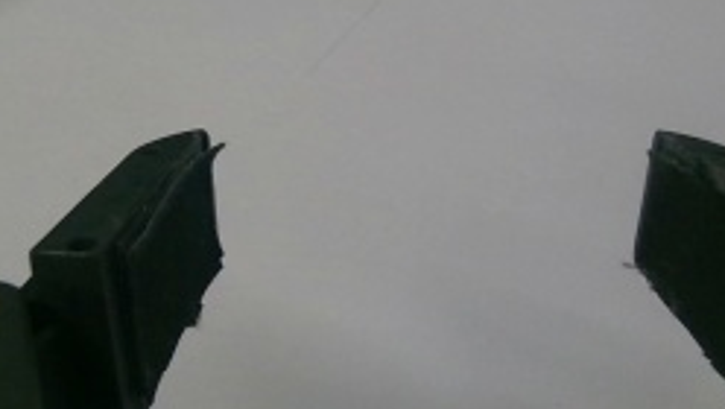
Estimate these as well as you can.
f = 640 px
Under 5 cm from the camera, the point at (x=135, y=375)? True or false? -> false
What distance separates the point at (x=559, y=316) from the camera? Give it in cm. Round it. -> Roughly 19 cm from the viewpoint.
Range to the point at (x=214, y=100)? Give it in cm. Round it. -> It's about 28 cm away.
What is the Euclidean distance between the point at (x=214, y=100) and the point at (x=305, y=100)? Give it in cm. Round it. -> It comes to 4 cm.
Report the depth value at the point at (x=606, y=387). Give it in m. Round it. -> Maybe 0.17 m.
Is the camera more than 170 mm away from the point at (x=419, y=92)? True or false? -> true
